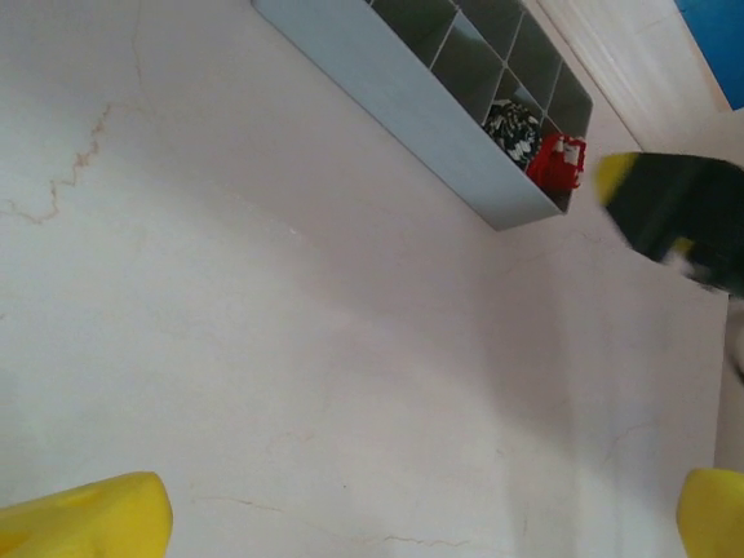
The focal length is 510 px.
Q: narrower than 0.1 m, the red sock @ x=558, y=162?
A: Yes
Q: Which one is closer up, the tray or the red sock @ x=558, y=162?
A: tray
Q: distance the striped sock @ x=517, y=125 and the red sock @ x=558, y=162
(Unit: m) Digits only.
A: 0.051
